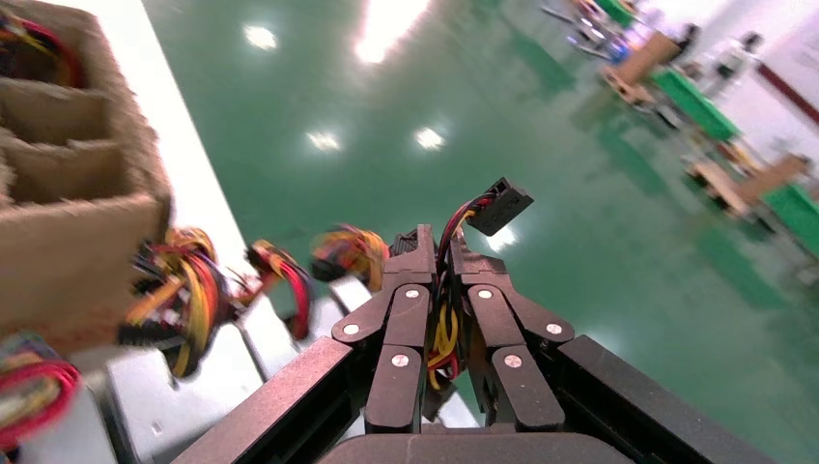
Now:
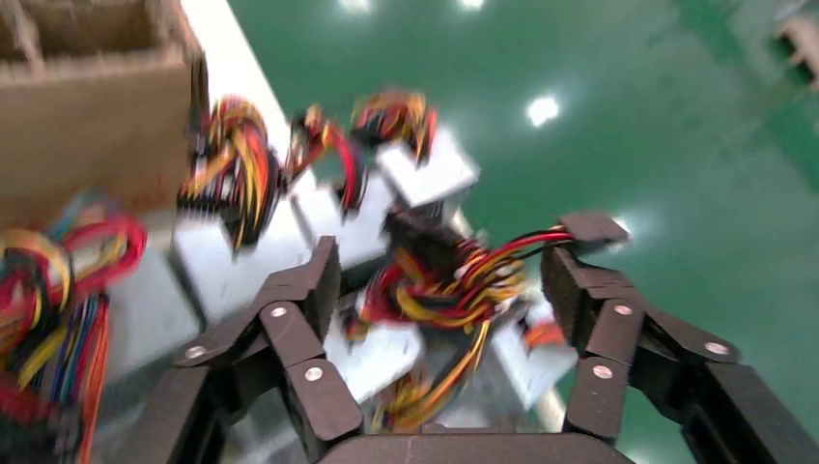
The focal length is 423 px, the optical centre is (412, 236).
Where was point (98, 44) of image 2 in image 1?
[71, 183]
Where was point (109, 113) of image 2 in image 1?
[68, 246]
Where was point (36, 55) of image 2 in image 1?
[5, 194]
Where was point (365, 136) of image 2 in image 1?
[323, 268]
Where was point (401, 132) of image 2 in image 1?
[357, 265]
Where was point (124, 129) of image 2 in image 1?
[80, 260]
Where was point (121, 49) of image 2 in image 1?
[92, 187]
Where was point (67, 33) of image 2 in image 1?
[41, 173]
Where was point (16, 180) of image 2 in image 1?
out of view
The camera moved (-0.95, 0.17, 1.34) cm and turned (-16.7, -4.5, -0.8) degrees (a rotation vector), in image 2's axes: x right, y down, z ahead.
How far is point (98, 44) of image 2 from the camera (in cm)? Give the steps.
Same point in image 1: (71, 183)
Lens distortion: small
Without the rotation = (71, 183) rotated by (16.7, 4.5, 0.8) degrees = (99, 52)
Parallax in y = 52 - 44 = 8 px, too small to triangulate
Depth ≈ 36.1 cm
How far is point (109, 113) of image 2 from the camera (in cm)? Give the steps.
Same point in image 1: (68, 246)
Lens distortion: small
Without the rotation = (68, 246) rotated by (16.7, 4.5, 0.8) degrees = (110, 118)
Parallax in y = 118 - 113 = 5 px, too small to triangulate
Depth ≈ 32.6 cm
